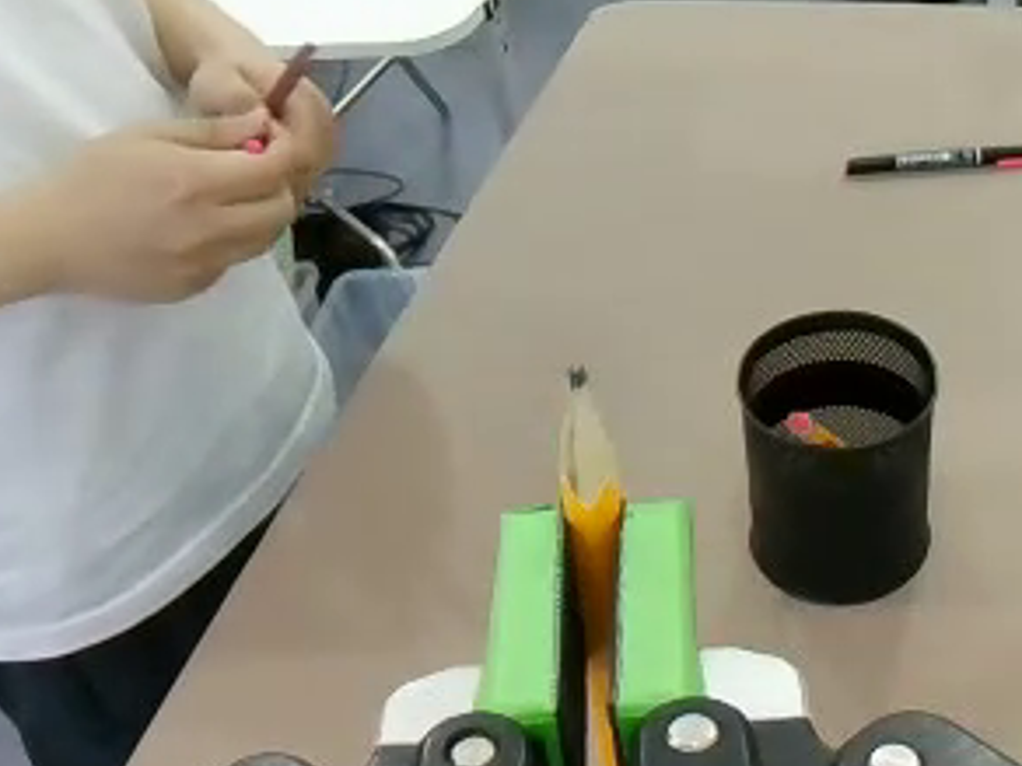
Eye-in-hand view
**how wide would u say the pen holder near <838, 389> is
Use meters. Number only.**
0.074

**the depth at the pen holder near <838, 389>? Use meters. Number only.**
0.551

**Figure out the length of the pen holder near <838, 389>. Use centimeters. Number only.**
12.7

